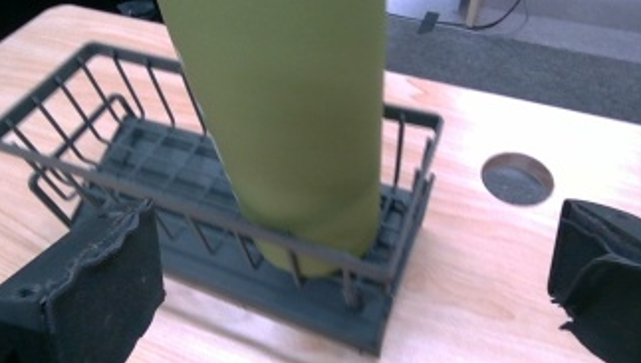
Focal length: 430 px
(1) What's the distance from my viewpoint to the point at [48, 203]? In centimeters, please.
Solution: 28.2
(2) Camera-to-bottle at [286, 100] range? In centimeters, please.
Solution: 13.7
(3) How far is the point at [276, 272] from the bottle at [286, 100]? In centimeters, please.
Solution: 14.8
